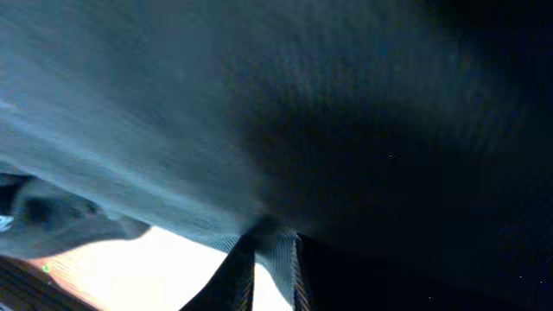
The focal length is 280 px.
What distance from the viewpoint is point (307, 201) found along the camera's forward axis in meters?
0.097

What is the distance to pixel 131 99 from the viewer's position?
0.094 meters

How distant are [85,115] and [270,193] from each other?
0.074 m

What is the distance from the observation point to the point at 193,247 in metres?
0.141

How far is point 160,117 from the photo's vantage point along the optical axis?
9.5cm

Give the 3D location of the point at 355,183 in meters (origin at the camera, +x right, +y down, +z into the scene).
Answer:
(0.026, 0.009, 0.088)

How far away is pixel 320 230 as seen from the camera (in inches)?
3.97

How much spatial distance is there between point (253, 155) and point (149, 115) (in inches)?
1.52

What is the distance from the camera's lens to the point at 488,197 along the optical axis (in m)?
0.078

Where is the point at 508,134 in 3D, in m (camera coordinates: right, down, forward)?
(0.058, -0.005, 0.068)

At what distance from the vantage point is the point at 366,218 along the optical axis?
0.094 metres

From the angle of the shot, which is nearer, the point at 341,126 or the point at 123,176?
the point at 341,126

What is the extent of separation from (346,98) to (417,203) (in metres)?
0.040

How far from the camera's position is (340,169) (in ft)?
0.286

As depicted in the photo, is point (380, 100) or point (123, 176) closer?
point (380, 100)

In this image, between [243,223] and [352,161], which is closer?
[352,161]

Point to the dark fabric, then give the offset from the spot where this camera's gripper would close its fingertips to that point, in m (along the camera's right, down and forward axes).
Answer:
(302, 113), offset (0.009, -0.047, -0.014)

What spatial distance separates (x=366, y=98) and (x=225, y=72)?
0.040m
